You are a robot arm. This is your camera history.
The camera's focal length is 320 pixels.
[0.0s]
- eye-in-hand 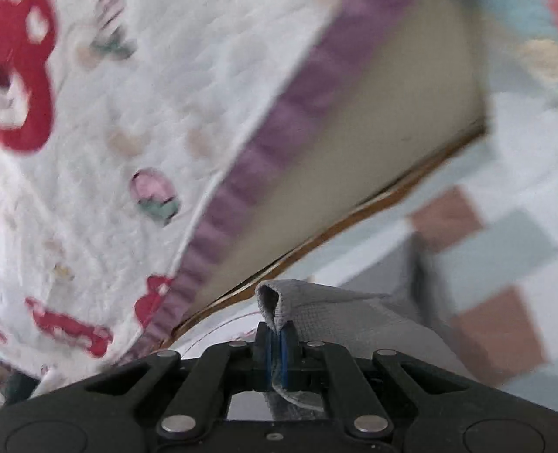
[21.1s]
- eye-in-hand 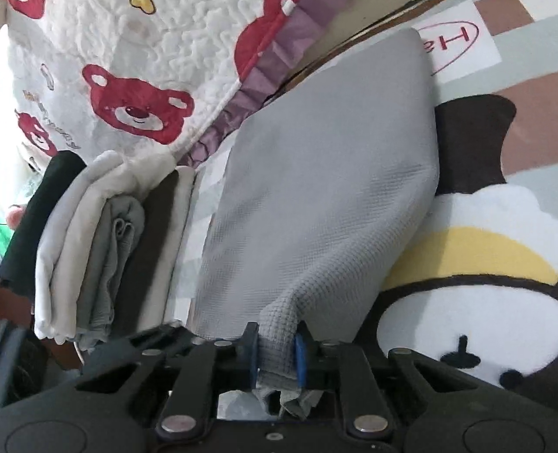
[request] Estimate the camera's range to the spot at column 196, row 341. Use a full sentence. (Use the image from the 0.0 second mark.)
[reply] Along the camera's viewing axis, the spot at column 196, row 341 is 50.7 centimetres out.
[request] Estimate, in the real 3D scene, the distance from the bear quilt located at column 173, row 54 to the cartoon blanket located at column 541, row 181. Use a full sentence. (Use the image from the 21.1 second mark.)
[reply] The bear quilt located at column 173, row 54 and the cartoon blanket located at column 541, row 181 are 49.6 centimetres apart.
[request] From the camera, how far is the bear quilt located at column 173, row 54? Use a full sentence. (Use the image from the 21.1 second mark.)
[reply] The bear quilt located at column 173, row 54 is at a depth of 44.1 centimetres.
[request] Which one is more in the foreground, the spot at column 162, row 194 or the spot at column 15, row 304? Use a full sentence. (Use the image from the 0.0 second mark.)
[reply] The nearer to the camera, of the spot at column 162, row 194 and the spot at column 15, row 304, is the spot at column 162, row 194.
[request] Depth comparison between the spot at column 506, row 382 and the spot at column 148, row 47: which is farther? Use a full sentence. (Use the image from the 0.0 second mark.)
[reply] Measured from the camera, the farther of the spot at column 506, row 382 and the spot at column 148, row 47 is the spot at column 148, row 47.
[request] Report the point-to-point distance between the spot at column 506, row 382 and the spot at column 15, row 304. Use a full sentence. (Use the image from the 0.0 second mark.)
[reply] The distance of the spot at column 506, row 382 from the spot at column 15, row 304 is about 86.3 centimetres.
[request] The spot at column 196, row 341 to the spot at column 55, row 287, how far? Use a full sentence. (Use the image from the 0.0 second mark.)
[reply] In the real scene, the spot at column 196, row 341 and the spot at column 55, row 287 are separated by 29.2 centimetres, point to point.
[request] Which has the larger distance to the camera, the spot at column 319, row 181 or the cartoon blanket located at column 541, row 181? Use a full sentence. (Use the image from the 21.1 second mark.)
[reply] For the spot at column 319, row 181 versus the cartoon blanket located at column 541, row 181, the deeper object is the spot at column 319, row 181.
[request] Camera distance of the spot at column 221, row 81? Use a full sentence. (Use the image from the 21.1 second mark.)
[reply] The range from the camera to the spot at column 221, row 81 is 47.9 centimetres.
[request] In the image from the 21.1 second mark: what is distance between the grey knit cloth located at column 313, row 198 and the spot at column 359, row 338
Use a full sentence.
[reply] The estimated distance from the spot at column 359, row 338 to the grey knit cloth located at column 313, row 198 is 11.0 centimetres.
